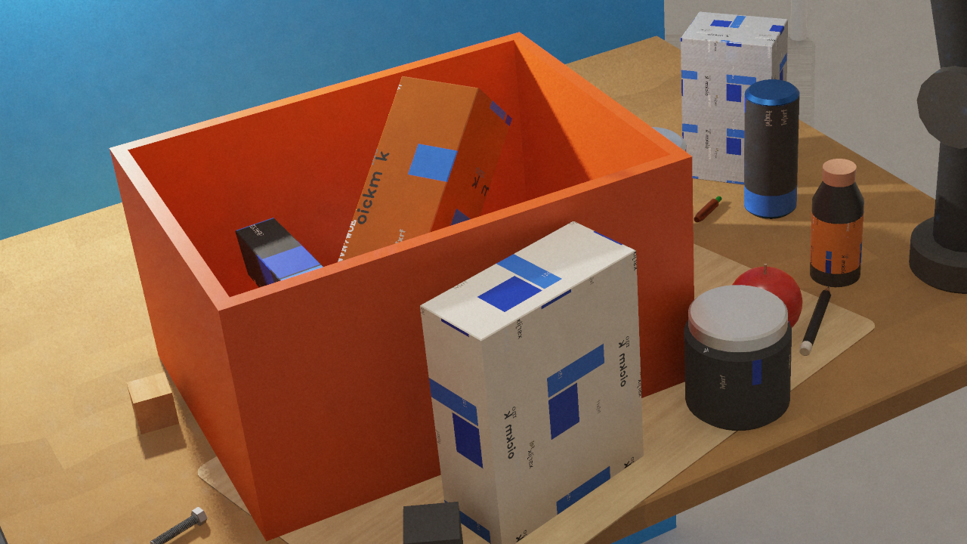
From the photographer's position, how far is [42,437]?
139.8 cm

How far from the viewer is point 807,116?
2.566m

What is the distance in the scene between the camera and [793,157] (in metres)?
1.573

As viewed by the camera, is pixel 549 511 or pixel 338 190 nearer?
pixel 549 511

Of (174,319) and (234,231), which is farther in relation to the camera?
(234,231)

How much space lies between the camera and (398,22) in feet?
5.953

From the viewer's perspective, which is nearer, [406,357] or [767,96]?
[406,357]

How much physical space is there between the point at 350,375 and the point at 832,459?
4.947 feet

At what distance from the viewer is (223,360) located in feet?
3.876

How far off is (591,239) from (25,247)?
735mm

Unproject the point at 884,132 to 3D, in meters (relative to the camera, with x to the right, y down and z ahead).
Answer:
(0.872, -0.303, 3.456)

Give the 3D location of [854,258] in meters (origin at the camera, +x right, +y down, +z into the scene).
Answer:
(0.345, -0.012, 1.480)

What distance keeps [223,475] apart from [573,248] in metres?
0.363

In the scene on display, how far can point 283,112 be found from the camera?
1.416 meters

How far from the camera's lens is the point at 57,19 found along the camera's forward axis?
1.622 metres

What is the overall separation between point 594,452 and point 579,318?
132mm

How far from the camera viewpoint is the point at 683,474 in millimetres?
1285

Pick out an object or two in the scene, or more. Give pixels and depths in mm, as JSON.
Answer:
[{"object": "box", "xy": [722, 85], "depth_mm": 1616}, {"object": "cube", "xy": [152, 403], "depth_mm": 1378}]
